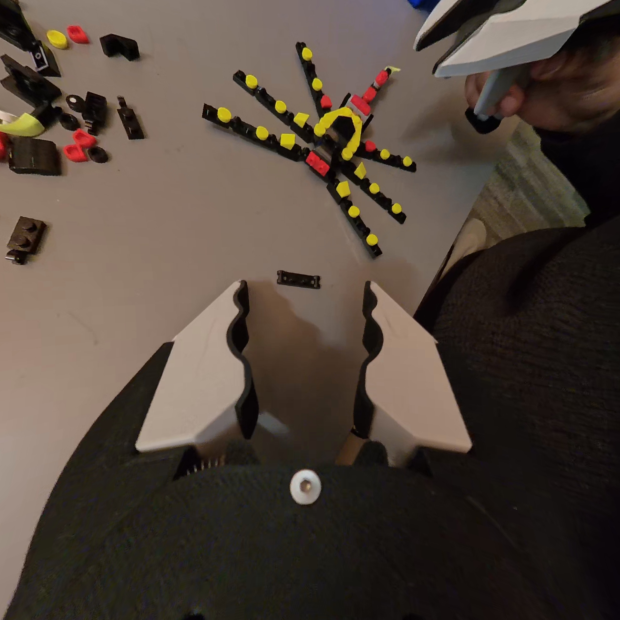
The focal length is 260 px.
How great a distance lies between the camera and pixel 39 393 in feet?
0.362

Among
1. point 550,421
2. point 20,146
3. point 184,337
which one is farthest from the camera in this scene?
point 550,421

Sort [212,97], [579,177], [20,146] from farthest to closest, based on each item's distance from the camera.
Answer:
[579,177]
[212,97]
[20,146]

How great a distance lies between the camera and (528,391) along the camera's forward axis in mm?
153

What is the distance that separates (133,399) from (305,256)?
0.128 m

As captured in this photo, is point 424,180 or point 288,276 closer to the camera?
point 288,276

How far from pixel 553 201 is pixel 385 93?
2556 mm

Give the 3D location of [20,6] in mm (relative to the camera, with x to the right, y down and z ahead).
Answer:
(-154, -161, 138)

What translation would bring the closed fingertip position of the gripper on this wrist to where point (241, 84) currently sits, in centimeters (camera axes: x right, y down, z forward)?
(-4.7, -14.2, 2.8)

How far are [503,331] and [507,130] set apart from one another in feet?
1.004

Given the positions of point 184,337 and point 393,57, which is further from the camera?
point 393,57

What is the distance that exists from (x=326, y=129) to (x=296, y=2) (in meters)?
0.149

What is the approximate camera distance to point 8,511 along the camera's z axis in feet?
0.328

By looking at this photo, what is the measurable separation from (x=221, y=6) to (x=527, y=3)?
0.643ft

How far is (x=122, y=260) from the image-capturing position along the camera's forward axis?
5.22 inches

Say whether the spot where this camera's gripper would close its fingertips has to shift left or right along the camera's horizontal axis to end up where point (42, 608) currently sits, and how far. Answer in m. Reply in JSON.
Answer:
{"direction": "left", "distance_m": 0.041}

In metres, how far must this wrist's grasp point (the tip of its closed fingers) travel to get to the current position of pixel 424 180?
0.173

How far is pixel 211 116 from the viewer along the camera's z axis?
0.157 metres

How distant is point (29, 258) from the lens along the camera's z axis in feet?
0.387

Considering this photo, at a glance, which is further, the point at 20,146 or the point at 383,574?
the point at 20,146

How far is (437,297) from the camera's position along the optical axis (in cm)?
21.8

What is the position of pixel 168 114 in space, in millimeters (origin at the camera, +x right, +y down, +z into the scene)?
(-86, -119, 158)

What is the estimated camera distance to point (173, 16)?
17.3 centimetres

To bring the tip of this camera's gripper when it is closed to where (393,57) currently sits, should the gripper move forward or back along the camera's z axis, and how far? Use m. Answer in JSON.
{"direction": "forward", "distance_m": 0.108}

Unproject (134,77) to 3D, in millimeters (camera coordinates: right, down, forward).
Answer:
(-104, -138, 154)

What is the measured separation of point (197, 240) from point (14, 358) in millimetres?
94

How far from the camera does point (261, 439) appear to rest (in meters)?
0.141
